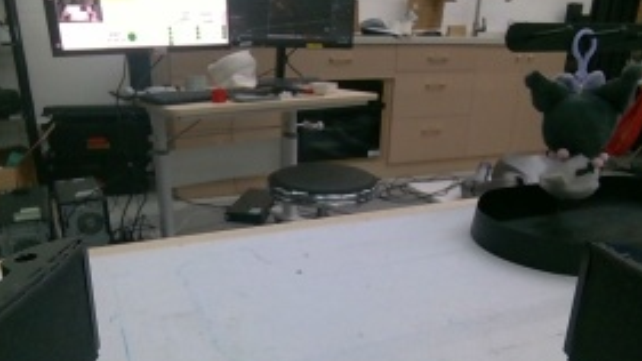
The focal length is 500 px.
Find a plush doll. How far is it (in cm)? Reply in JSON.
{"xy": [581, 101], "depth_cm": 46.6}
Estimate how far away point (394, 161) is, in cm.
293.5
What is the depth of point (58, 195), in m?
1.647
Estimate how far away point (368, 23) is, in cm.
290.7
